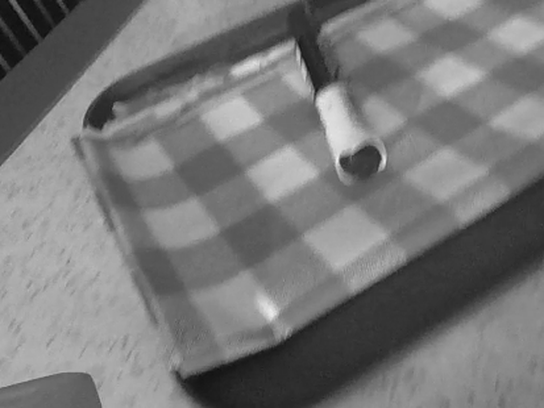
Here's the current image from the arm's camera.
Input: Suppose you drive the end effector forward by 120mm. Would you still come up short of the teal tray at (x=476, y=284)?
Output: No.
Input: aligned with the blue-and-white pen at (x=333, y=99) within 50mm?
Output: Yes.
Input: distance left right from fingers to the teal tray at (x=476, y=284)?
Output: Right: 43mm.
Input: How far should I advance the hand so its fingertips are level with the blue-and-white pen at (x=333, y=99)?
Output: Around 154mm.
